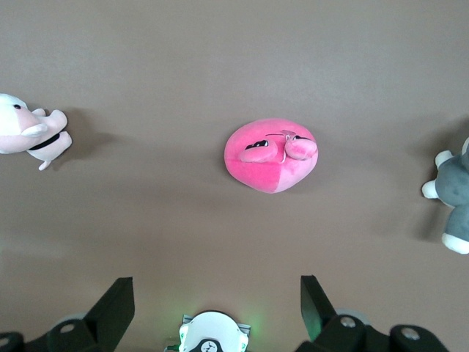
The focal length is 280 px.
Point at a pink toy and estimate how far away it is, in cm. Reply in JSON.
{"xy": [271, 153], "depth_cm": 47.0}
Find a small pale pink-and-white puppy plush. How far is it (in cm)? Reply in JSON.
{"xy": [33, 132], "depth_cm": 55.1}
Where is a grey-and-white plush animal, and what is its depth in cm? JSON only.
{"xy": [450, 186], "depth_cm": 57.8}
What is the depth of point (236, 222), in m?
0.70
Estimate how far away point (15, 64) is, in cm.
66.1
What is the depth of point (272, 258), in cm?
71.5
